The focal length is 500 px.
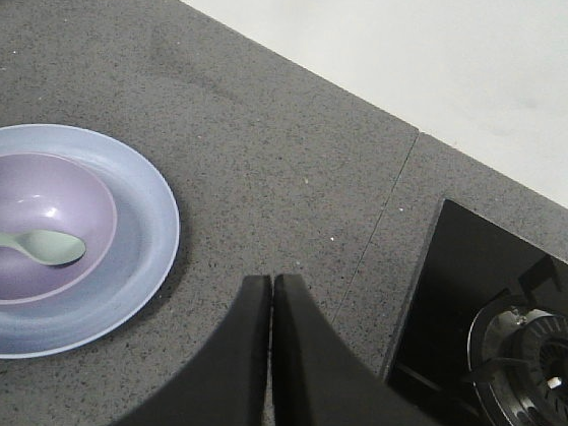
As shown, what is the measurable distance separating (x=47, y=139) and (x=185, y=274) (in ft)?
0.59

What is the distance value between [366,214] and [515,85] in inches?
8.96

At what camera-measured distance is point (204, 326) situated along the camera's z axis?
414 mm

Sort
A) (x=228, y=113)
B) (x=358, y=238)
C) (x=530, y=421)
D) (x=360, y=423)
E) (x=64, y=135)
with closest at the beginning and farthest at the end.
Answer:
(x=360, y=423), (x=530, y=421), (x=64, y=135), (x=358, y=238), (x=228, y=113)

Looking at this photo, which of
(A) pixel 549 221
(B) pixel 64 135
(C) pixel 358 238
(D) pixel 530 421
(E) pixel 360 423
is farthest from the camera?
(A) pixel 549 221

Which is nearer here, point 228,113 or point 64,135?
point 64,135

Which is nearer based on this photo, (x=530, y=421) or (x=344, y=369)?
(x=344, y=369)

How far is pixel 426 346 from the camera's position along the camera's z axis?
455 millimetres

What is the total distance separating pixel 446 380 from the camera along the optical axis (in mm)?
439

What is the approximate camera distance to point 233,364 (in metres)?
0.08

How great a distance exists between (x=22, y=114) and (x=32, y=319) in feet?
0.74

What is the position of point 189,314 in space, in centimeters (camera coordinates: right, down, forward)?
(-7.7, 8.3, 41.7)

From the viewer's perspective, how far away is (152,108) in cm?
54.7

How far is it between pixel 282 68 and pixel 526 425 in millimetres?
475

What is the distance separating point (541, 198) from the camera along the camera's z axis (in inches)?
25.09

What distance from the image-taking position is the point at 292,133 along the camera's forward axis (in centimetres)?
58.6

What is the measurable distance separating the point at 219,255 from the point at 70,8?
1.283ft

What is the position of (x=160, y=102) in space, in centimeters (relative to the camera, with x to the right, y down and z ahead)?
(-13.9, -12.5, 55.6)

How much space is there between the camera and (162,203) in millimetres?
446

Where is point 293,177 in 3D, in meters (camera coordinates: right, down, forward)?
(0.010, -0.039, 0.542)

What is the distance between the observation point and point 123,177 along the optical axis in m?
0.46

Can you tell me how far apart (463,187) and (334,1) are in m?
0.27
